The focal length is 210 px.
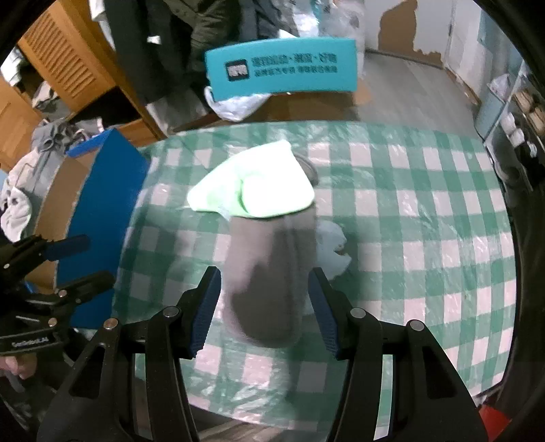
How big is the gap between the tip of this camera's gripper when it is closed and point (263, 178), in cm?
11.0

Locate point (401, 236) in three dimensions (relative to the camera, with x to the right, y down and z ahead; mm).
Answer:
(168, 20, 217)

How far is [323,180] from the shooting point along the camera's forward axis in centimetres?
26.4

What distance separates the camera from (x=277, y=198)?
0.196 metres

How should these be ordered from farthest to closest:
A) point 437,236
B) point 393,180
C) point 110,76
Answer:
point 110,76
point 393,180
point 437,236

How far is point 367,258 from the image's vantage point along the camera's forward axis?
220 mm

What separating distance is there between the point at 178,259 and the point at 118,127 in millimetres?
979

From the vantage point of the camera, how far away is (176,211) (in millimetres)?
283

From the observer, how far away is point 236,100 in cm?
44.2

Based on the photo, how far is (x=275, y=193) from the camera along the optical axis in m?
0.198

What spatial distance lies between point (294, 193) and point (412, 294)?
182 millimetres

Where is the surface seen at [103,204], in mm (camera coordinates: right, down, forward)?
(-237, -23, 245)

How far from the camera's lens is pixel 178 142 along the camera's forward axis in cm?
32.4

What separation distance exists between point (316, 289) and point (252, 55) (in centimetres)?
47.5

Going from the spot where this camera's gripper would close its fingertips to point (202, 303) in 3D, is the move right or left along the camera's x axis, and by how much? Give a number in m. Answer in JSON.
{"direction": "left", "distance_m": 0.028}

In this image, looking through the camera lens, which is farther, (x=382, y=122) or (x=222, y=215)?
(x=382, y=122)

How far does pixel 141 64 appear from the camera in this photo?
397 millimetres

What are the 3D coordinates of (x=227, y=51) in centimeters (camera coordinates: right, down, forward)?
(-8.1, -37.6, 35.2)

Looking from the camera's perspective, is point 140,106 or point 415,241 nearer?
point 415,241

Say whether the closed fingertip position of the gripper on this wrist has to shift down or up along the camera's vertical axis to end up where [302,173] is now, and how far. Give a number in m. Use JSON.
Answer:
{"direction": "up", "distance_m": 0.080}

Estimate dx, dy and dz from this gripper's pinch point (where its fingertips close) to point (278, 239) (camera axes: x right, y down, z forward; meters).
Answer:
(0.012, -0.018, 0.070)

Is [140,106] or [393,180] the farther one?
[140,106]

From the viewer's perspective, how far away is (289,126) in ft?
0.939

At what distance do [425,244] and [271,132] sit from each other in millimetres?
262

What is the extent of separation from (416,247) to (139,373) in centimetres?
39.6

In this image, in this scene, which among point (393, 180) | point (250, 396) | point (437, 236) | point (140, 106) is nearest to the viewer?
point (250, 396)

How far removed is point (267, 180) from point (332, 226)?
9.8 centimetres
